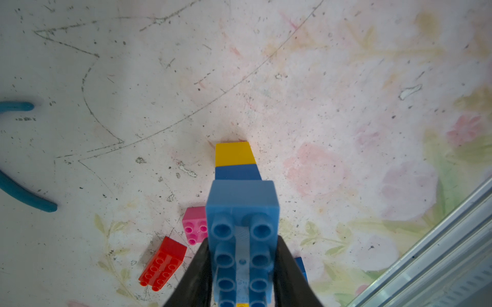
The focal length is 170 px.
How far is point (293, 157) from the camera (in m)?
0.175
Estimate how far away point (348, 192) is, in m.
0.188
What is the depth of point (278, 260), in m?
0.077
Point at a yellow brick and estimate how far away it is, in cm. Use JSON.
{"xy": [233, 154], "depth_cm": 14.9}
